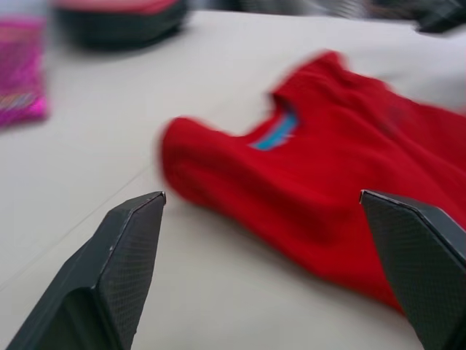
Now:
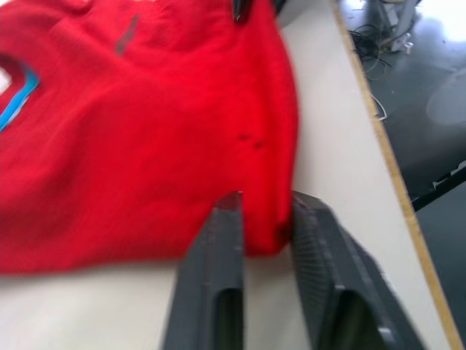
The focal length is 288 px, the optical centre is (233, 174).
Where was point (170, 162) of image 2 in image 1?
out of view
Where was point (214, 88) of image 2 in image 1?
out of view
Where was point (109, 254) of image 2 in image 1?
moved
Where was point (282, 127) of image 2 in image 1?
out of view
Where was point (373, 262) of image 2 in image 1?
on the gripper
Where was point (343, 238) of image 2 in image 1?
on the gripper
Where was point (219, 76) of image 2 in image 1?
out of view
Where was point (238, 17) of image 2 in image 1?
out of view
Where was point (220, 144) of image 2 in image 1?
out of view
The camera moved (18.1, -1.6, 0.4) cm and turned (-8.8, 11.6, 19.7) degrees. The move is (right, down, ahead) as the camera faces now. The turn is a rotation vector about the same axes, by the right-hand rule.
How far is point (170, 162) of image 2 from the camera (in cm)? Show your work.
Same point in image 1: out of view, so can't triangulate
Depth ≈ 11.3 cm
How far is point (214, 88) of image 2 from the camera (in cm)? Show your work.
Same point in image 1: out of view, so can't triangulate
Depth ≈ 13.8 cm
